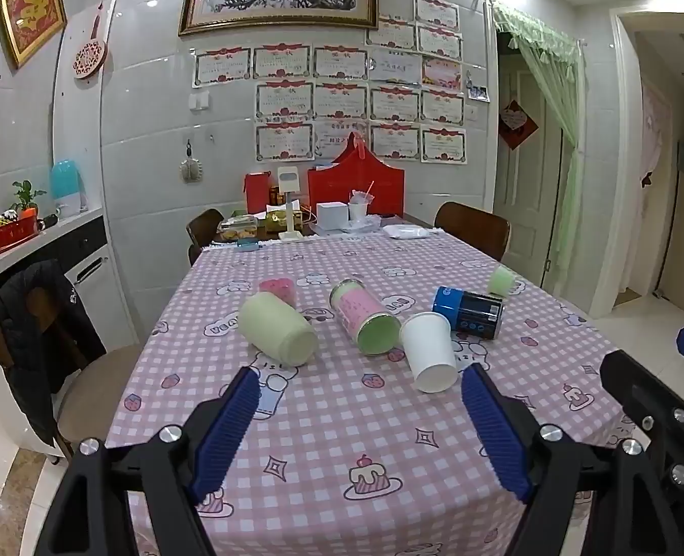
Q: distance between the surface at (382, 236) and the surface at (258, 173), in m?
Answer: About 0.673 m, straight-line.
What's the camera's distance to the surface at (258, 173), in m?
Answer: Roughly 1.316 m.
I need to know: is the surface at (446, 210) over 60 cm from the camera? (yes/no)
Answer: Yes.
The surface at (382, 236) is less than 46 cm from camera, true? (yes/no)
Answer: No.
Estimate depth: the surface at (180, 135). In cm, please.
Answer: The surface at (180, 135) sits about 122.4 cm away.
